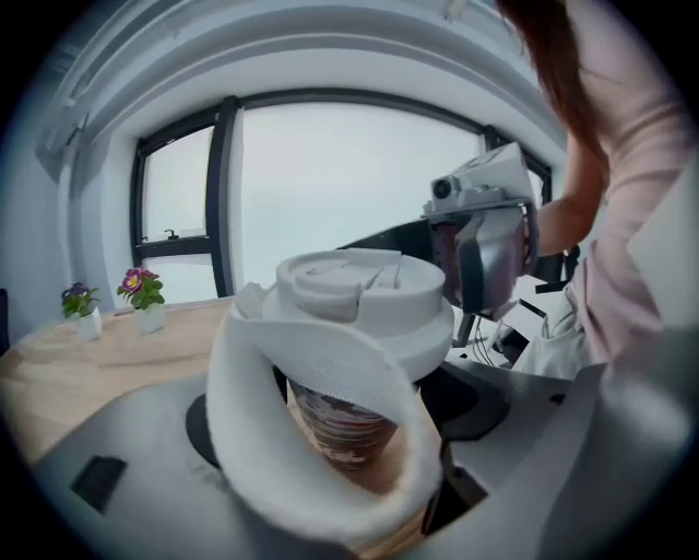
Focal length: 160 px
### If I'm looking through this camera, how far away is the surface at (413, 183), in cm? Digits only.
86.0

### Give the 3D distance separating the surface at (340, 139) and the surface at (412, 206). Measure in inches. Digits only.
22.1

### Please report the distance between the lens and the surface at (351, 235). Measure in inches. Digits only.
36.1

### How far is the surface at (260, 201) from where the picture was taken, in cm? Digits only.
81.3

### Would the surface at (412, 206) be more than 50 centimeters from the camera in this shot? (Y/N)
Y.

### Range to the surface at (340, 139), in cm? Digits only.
75.7

